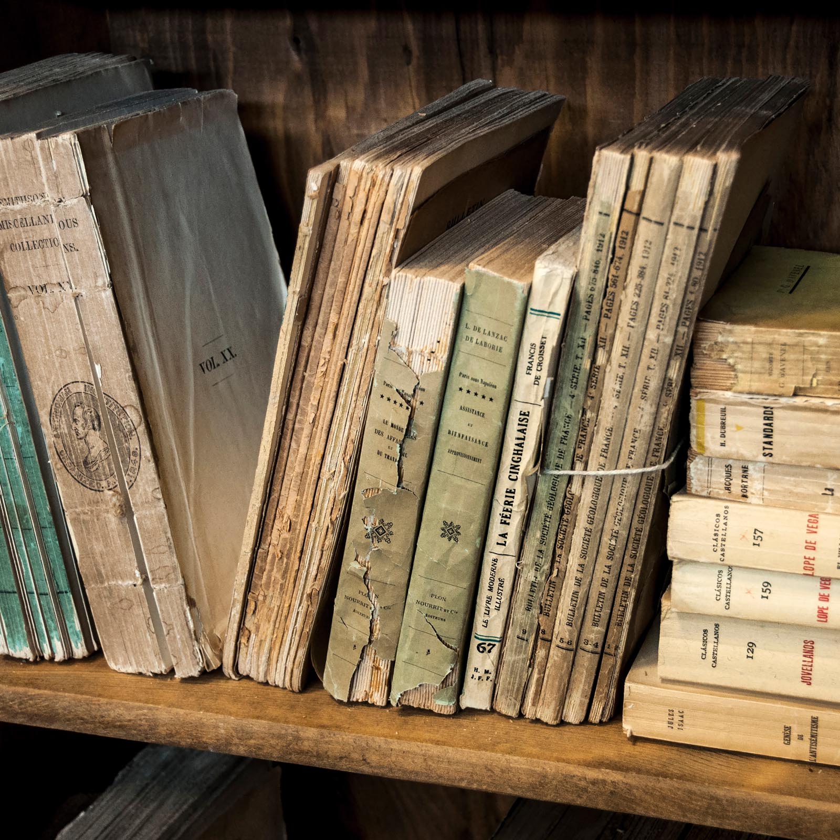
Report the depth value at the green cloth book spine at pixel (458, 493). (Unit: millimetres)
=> I'd estimate 617 mm.
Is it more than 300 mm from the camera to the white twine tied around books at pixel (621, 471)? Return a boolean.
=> true
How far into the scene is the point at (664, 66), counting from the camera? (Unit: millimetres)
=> Maybe 737 mm.
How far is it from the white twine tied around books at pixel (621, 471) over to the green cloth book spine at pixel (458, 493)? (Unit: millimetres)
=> I'd say 75 mm.
